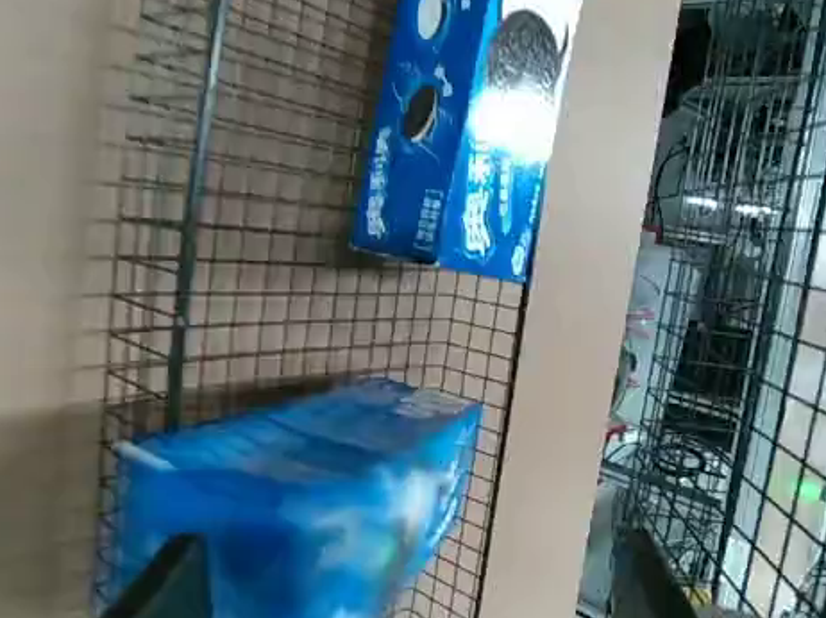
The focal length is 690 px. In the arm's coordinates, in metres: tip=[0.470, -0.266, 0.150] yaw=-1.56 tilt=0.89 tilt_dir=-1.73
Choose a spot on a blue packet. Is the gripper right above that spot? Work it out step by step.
Blue packet: pixel (292, 504)
Where the gripper would land: (304, 477)
Error right in the image ≈ -0.009 m
Error up in the image ≈ -0.001 m
Image right, in the arm's axes = (cos(yaw), sin(yaw)) = (cos(-1.56), sin(-1.56)) = (0.011, -1.000)
Image up, in the arm's axes = (-sin(yaw), cos(yaw)) = (1.000, 0.011)
Move = error right * image right + error up * image up = -0.009 * (0.011, -1.000) + (-0.001) * (1.000, 0.011) = (-0.001, 0.009) m
New position = tip + move = (0.470, -0.266) + (-0.001, 0.009) = (0.469, -0.257) m
Distance to move = sqrt((-0.001)^2 + 0.009^2) = 0.009 m
Lined up (within 0.02 m)? 0.009 < 0.02, so yes
